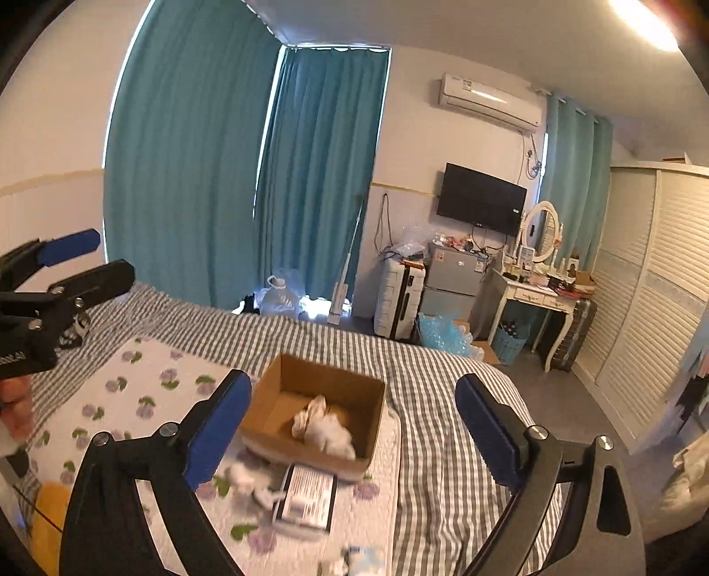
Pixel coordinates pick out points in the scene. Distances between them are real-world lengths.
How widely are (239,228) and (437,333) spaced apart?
5.411 feet

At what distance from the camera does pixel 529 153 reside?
1.745 m

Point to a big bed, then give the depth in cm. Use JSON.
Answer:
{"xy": [443, 420], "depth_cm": 53.5}

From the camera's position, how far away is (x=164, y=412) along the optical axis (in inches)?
17.56

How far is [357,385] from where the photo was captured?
52.3 centimetres

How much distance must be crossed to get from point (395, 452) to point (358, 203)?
204.7 cm

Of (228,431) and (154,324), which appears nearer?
(228,431)

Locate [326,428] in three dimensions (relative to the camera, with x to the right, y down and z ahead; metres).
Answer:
(-0.048, 0.232, 0.445)

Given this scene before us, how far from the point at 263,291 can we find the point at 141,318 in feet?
3.828

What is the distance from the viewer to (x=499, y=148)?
1.780 meters

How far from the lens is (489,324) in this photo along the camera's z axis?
1.973m

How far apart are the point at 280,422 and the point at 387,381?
292mm

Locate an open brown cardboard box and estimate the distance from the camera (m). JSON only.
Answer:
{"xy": [270, 398], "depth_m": 0.503}

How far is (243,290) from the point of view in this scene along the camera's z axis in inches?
87.96

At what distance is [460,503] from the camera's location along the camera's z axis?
366 mm

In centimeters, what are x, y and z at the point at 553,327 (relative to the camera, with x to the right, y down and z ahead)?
(179.9, 27.2, 197.1)

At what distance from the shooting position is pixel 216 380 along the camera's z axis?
559mm

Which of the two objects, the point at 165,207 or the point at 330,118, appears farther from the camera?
the point at 330,118

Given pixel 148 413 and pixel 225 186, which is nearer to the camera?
pixel 148 413
